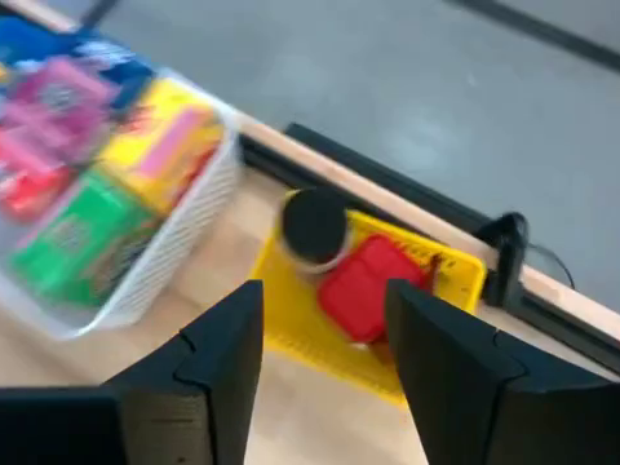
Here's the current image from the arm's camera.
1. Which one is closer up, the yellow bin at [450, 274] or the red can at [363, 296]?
red can
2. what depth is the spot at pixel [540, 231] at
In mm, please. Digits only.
1196
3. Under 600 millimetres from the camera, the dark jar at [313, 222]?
yes
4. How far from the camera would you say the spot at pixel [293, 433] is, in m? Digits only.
0.325
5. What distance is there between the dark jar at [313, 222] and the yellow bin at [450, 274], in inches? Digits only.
5.5
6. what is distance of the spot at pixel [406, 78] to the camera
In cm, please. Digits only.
134.3
